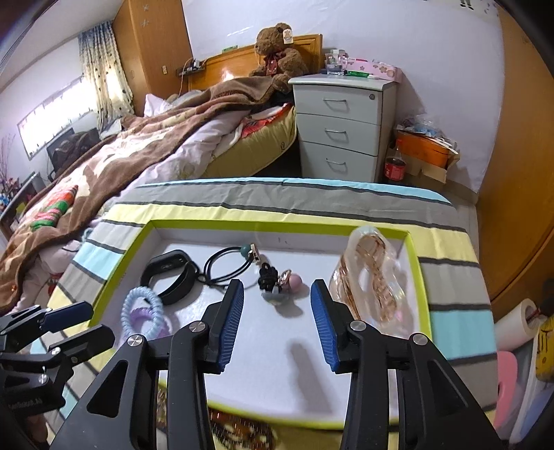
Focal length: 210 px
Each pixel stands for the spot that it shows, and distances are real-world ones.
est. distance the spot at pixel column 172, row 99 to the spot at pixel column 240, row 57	77.3 centimeters
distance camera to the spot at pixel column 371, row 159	79.3 centimeters
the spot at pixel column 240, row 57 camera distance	119.3 centimeters
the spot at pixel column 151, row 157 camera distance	65.7 centimeters
